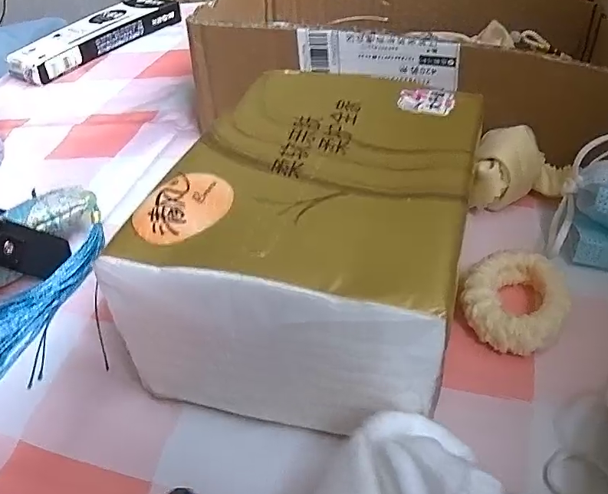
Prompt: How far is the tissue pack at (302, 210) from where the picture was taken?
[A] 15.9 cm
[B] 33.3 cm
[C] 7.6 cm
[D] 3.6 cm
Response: [A] 15.9 cm

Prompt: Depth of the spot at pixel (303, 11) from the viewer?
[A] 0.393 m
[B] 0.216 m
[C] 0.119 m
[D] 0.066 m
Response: [A] 0.393 m

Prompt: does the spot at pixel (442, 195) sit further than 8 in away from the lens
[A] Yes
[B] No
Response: [B] No

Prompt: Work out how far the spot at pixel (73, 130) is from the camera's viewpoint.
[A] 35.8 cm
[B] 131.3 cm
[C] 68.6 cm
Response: [A] 35.8 cm

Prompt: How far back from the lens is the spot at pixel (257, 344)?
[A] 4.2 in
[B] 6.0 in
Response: [B] 6.0 in

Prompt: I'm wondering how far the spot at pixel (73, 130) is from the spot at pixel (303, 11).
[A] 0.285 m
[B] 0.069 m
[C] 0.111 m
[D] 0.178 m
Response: [D] 0.178 m

